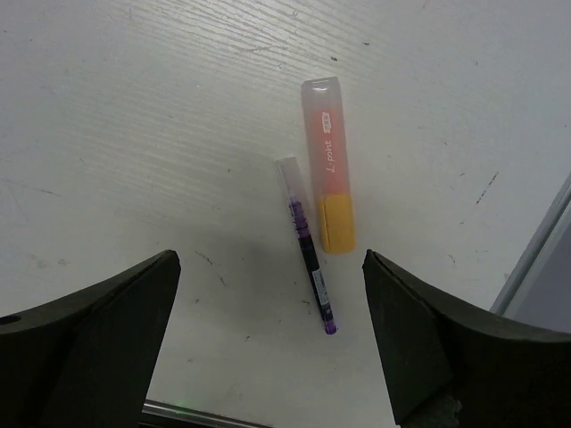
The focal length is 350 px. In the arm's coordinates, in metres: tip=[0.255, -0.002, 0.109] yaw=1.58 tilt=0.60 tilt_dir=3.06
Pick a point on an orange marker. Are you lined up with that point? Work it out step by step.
Orange marker: pixel (319, 93)
Where the gripper would land, going straight down: (268, 201)
Error right in the picture ≈ 0.033 m
Error up in the picture ≈ 0.073 m
Picture right, in the arm's axes = (cos(yaw), sin(yaw)) = (cos(1.58), sin(1.58)) = (-0.009, 1.000)
Picture up, in the arm's axes = (-sin(yaw), cos(yaw)) = (-1.000, -0.009)
Move = error right × picture right + error up × picture up = 0.033 × (-0.009, 1.000) + 0.073 × (-1.000, -0.009) = (-0.073, 0.032) m
Goal = tip + move = (0.255, -0.002) + (-0.073, 0.032) = (0.182, 0.030) m
Distance to move = √((-0.073)² + 0.032²) = 0.080 m
Lined up (within 0.02 m)? 0.080 ≥ 0.02, so no
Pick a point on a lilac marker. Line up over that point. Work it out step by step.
Lilac marker: pixel (288, 167)
Where the gripper would land, going straight down: (268, 201)
Error right in the picture ≈ 0.014 m
Error up in the picture ≈ 0.025 m
Picture right, in the arm's axes = (cos(yaw), sin(yaw)) = (cos(1.58), sin(1.58)) = (-0.009, 1.000)
Picture up, in the arm's axes = (-sin(yaw), cos(yaw)) = (-1.000, -0.009)
Move = error right × picture right + error up × picture up = 0.014 × (-0.009, 1.000) + 0.025 × (-1.000, -0.009) = (-0.025, 0.014) m
Goal = tip + move = (0.255, -0.002) + (-0.025, 0.014) = (0.230, 0.012) m
Distance to move = √((-0.025)² + 0.014²) = 0.029 m
Lined up already (within 0.02 m)? 0.029 ≥ 0.02, so no
